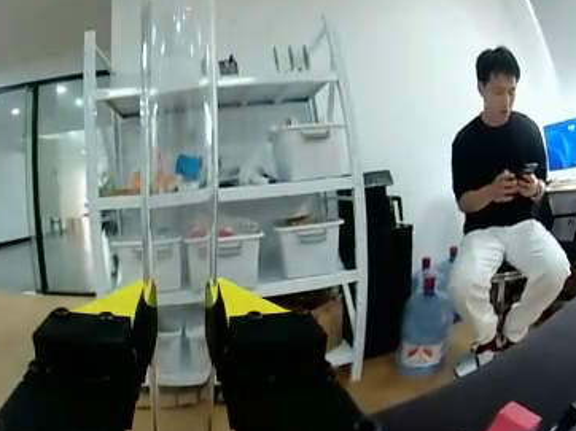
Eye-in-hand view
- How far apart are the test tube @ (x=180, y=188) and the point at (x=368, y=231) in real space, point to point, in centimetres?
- 168.8 centimetres
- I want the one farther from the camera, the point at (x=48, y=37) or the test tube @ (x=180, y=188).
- the point at (x=48, y=37)
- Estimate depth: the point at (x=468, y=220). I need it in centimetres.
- 136.7 centimetres
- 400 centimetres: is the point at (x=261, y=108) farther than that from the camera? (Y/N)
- N
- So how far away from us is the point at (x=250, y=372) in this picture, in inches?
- 2.9 inches
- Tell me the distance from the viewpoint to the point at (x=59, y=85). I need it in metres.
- 2.654 metres
